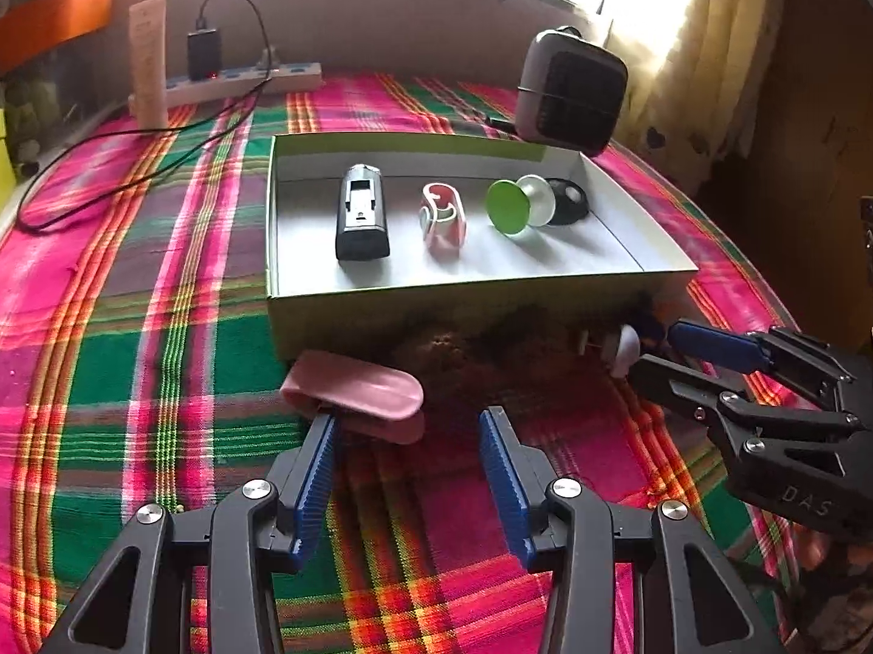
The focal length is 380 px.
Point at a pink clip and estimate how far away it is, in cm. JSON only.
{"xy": [374, 400], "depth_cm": 11.2}
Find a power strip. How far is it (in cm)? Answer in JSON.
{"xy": [304, 76], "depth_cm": 36.4}
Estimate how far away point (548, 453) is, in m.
0.133
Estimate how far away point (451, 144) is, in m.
0.239
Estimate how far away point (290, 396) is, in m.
0.116
